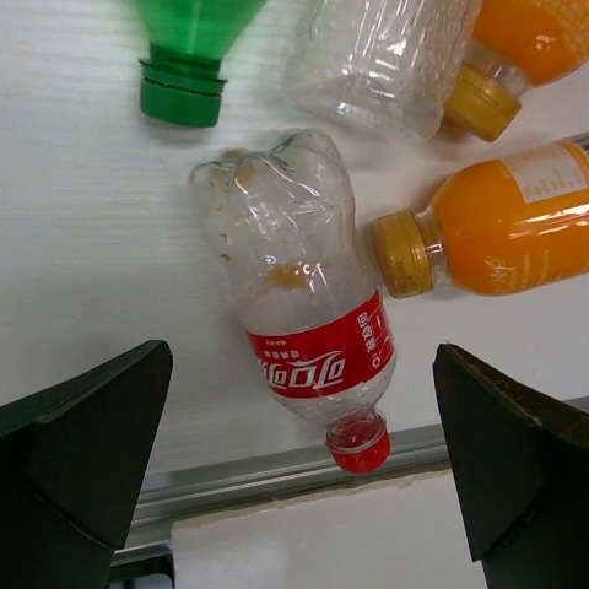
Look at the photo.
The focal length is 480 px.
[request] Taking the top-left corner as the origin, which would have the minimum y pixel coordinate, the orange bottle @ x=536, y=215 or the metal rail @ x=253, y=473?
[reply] The orange bottle
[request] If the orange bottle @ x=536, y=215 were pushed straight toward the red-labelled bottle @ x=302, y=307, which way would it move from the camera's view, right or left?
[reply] Left
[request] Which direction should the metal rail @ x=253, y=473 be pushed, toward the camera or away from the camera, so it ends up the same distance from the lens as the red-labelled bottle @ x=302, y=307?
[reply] Toward the camera
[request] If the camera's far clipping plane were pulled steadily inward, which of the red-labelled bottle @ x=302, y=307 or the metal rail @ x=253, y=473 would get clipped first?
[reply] The metal rail
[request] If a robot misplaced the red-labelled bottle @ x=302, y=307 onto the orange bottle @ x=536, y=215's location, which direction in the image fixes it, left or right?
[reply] Left
